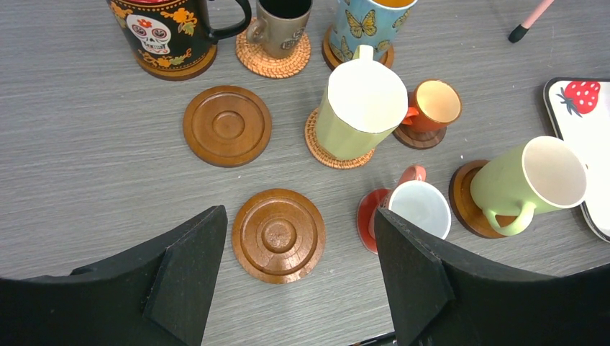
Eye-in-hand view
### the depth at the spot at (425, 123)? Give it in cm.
39.3 cm

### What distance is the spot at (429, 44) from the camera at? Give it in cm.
49.9 cm

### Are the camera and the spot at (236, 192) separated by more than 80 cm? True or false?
false

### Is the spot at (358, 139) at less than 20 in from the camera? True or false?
true

